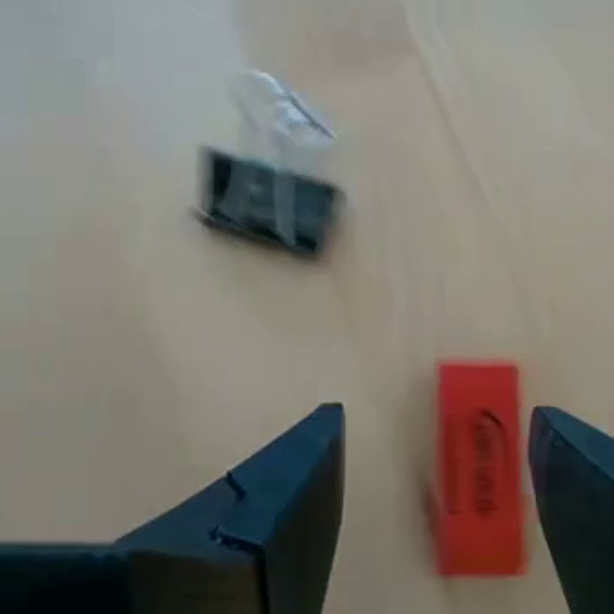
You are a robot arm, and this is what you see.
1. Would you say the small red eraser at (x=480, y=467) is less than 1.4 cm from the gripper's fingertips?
no
